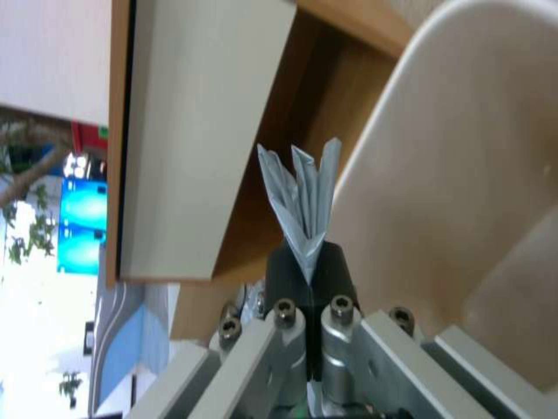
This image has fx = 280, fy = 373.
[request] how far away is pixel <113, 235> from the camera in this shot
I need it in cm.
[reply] 38 centimetres
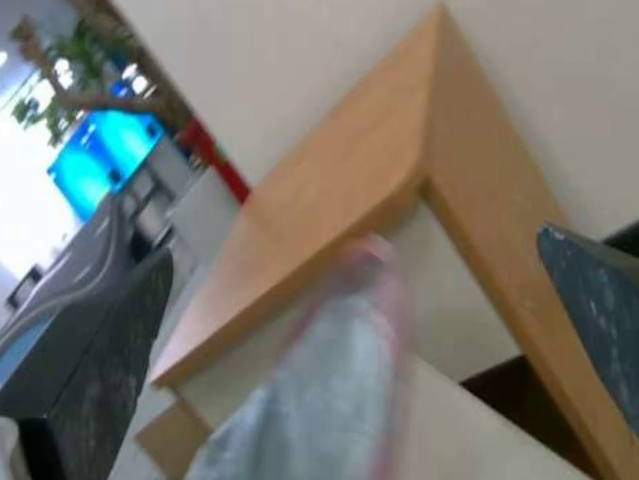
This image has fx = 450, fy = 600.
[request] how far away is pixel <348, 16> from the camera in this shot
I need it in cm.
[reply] 66 centimetres
